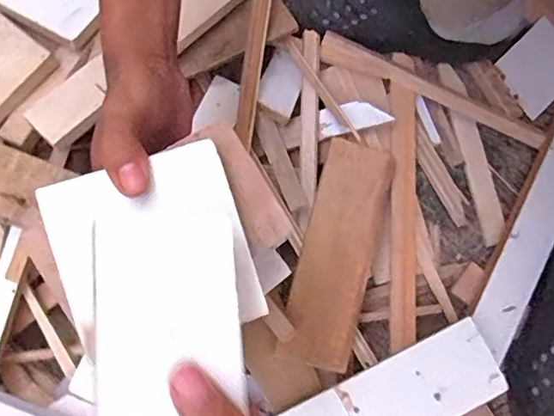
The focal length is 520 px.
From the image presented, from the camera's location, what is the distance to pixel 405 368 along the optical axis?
1.611 ft

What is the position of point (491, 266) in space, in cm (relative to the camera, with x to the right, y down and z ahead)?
(22.6, 6.1, 55.9)

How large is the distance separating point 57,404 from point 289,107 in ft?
1.236

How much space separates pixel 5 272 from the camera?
1.637ft

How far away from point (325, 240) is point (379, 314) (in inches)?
3.84

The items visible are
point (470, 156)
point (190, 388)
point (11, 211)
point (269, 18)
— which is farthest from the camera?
point (470, 156)

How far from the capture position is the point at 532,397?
512 mm

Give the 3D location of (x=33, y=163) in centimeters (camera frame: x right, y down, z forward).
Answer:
(-22.3, -4.1, 47.2)

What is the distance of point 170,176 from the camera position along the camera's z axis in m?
0.301

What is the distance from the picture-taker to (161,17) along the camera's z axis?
1.143ft

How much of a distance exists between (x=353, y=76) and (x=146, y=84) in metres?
0.318

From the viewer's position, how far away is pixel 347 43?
58.2 centimetres

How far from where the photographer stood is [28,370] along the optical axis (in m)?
0.531

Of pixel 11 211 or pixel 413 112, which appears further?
pixel 413 112

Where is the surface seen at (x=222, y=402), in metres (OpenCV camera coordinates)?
(-0.025, 0.088, 0.237)

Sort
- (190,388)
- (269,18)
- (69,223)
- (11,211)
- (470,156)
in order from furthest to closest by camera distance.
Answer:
1. (470,156)
2. (269,18)
3. (11,211)
4. (69,223)
5. (190,388)

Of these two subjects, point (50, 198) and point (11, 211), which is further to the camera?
point (11, 211)

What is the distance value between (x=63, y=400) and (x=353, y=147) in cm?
37.9

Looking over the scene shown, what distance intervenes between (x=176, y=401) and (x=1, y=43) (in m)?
0.432

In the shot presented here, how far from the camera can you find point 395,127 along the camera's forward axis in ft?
1.916

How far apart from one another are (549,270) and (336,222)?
0.228 meters

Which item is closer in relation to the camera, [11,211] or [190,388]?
[190,388]

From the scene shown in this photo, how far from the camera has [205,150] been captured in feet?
1.016
